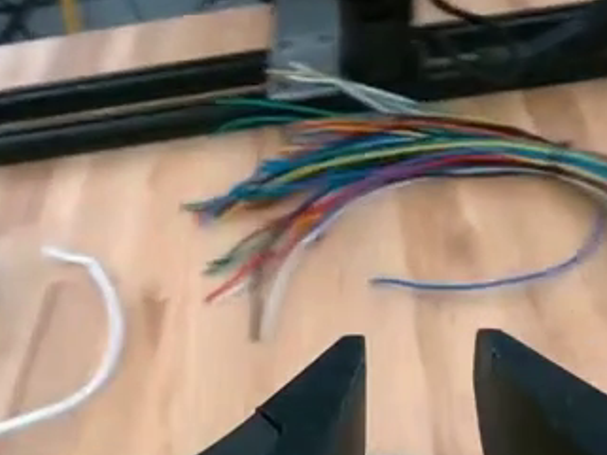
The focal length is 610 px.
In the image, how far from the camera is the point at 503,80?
1.374 ft

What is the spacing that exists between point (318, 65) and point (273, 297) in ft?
0.625

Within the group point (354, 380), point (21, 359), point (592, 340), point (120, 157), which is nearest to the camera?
point (354, 380)

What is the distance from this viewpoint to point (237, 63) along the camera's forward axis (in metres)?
0.484

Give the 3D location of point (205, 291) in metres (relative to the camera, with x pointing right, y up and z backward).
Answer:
(-0.056, -0.038, -0.362)

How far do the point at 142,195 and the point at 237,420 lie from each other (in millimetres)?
189

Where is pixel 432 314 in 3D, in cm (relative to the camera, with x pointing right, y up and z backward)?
(6.9, -4.6, -32.0)

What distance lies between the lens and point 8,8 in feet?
7.914

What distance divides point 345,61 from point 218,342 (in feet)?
0.717

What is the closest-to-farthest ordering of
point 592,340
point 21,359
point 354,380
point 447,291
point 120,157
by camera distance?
point 354,380 → point 592,340 → point 447,291 → point 21,359 → point 120,157

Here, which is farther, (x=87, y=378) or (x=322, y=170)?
(x=322, y=170)

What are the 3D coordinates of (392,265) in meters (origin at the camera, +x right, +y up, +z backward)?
(0.051, -0.022, -0.347)

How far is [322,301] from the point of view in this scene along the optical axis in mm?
341

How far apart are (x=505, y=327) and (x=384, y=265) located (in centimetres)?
7.8

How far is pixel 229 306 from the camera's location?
0.351m

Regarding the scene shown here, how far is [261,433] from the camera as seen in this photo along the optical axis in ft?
0.222

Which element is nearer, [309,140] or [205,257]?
[205,257]

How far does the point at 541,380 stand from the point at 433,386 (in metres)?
0.223

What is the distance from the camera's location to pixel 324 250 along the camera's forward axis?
36.5 centimetres

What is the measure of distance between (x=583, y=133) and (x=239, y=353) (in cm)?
25.9

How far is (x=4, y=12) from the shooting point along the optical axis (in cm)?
240.3

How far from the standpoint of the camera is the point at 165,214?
41.4 centimetres

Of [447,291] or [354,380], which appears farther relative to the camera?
[447,291]
